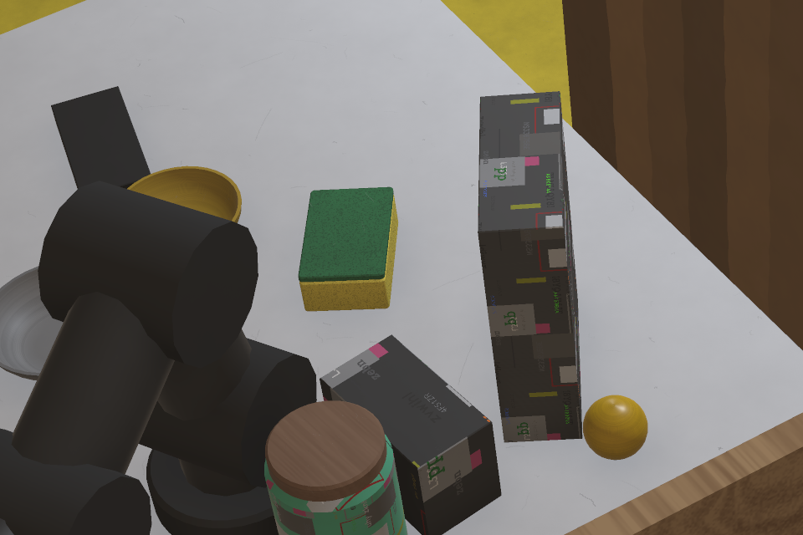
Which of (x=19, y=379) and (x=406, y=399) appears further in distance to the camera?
(x=19, y=379)

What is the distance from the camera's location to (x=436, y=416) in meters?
1.53

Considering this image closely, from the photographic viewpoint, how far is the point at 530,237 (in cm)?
146.7

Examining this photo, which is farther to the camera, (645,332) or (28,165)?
(28,165)

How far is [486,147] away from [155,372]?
305mm

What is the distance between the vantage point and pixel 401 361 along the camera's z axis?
157.2cm

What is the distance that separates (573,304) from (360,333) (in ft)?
0.69

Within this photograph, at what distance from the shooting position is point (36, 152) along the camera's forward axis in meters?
1.93

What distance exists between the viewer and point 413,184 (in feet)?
6.04

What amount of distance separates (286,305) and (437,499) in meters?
0.28

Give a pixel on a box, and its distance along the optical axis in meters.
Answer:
(423, 434), 1.517 meters

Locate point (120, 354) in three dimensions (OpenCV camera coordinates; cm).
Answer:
(-17.9, 5.5, 136.5)

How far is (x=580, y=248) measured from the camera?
69.16 inches

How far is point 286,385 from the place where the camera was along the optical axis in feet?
4.97

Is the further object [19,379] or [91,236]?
[19,379]

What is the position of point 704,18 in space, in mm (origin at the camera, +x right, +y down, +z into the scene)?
(300, -247, 2132)

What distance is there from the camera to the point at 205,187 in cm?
184.1

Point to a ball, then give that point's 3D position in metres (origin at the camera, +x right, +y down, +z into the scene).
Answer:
[615,427], at (0.154, 0.116, 1.553)

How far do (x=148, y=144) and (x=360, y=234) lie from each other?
27.8 centimetres
